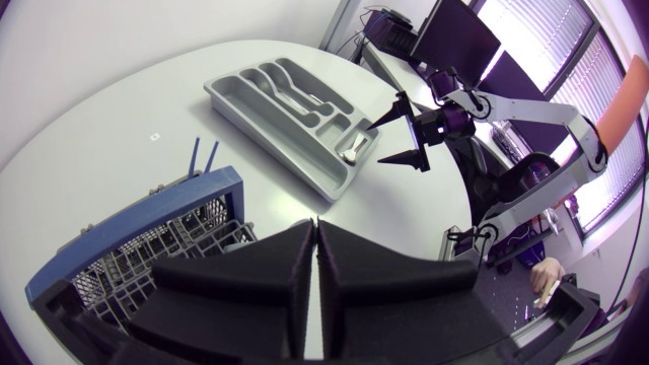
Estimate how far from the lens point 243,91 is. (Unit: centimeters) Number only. 48.3
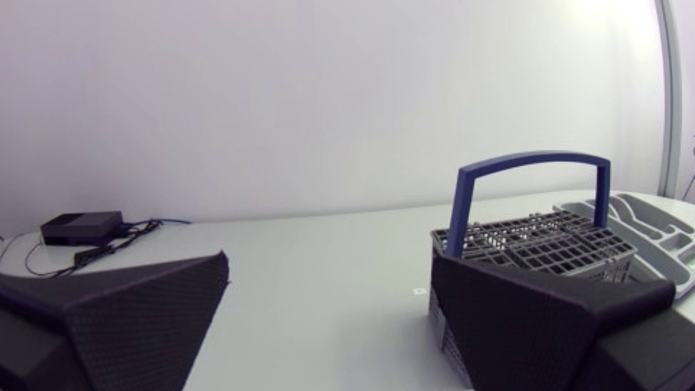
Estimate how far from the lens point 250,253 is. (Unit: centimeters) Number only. 61.0
